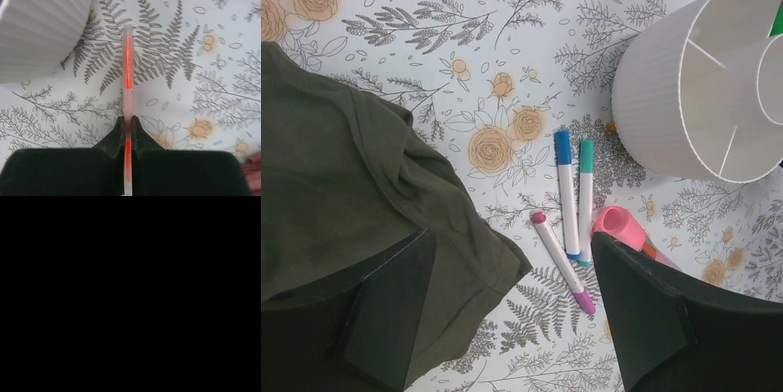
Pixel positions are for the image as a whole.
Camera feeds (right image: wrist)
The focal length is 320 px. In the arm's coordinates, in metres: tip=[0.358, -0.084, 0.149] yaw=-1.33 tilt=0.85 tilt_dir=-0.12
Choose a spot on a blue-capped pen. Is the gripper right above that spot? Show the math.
Blue-capped pen: pixel (567, 192)
Spot straight below the gripper: (464, 210)
Error right in the picture ≈ 0.102 m
Error up in the picture ≈ 0.011 m
Picture right, in the arm's axes = (cos(yaw), sin(yaw)) = (cos(-1.33), sin(-1.33)) = (0.238, -0.971)
Picture up, in the arm's axes = (-sin(yaw), cos(yaw)) = (0.971, 0.238)
Move = error right * picture right + error up * picture up = 0.102 * (0.238, -0.971) + 0.011 * (0.971, 0.238) = (0.035, -0.096) m
Target = tip + move = (0.358, -0.084) + (0.035, -0.096) = (0.393, -0.180) m
Distance to move = sqrt(0.035^2 + (-0.096)^2) = 0.102 m
Lined up (within 0.02 m)? 0.102 >= 0.02, so no
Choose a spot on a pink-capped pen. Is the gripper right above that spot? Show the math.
Pink-capped pen: pixel (562, 263)
Spot straight below the gripper: (464, 210)
Error right in the picture ≈ 0.099 m
Error up in the picture ≈ -0.056 m
Picture right, in the arm's axes = (cos(yaw), sin(yaw)) = (cos(-1.33), sin(-1.33)) = (0.238, -0.971)
Picture up, in the arm's axes = (-sin(yaw), cos(yaw)) = (0.971, 0.238)
Move = error right * picture right + error up * picture up = 0.099 * (0.238, -0.971) + (-0.056) * (0.971, 0.238) = (-0.031, -0.109) m
Target = tip + move = (0.358, -0.084) + (-0.031, -0.109) = (0.327, -0.193) m
Distance to move = sqrt((-0.031)^2 + (-0.109)^2) = 0.113 m
Lined up (within 0.02 m)? 0.113 >= 0.02, so no
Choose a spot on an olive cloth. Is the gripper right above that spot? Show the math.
Olive cloth: pixel (342, 188)
Spot straight below the gripper: (464, 210)
Error right in the picture ≈ -0.082 m
Error up in the picture ≈ 0.018 m
Picture right, in the arm's axes = (cos(yaw), sin(yaw)) = (cos(-1.33), sin(-1.33)) = (0.238, -0.971)
Picture up, in the arm's axes = (-sin(yaw), cos(yaw)) = (0.971, 0.238)
Move = error right * picture right + error up * picture up = -0.082 * (0.238, -0.971) + 0.018 * (0.971, 0.238) = (-0.002, 0.084) m
Target = tip + move = (0.358, -0.084) + (-0.002, 0.084) = (0.356, 0.000) m
Distance to move = sqrt((-0.002)^2 + 0.084^2) = 0.084 m
Lined up (within 0.02 m)? 0.084 >= 0.02, so no
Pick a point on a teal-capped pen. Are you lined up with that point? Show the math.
Teal-capped pen: pixel (585, 200)
Spot straight below the gripper: (464, 210)
Error right in the picture ≈ 0.121 m
Error up in the picture ≈ 0.003 m
Picture right, in the arm's axes = (cos(yaw), sin(yaw)) = (cos(-1.33), sin(-1.33)) = (0.238, -0.971)
Picture up, in the arm's axes = (-sin(yaw), cos(yaw)) = (0.971, 0.238)
Move = error right * picture right + error up * picture up = 0.121 * (0.238, -0.971) + 0.003 * (0.971, 0.238) = (0.032, -0.117) m
Target = tip + move = (0.358, -0.084) + (0.032, -0.117) = (0.390, -0.201) m
Distance to move = sqrt(0.032^2 + (-0.117)^2) = 0.121 m
Lined up (within 0.02 m)? 0.121 >= 0.02, so no
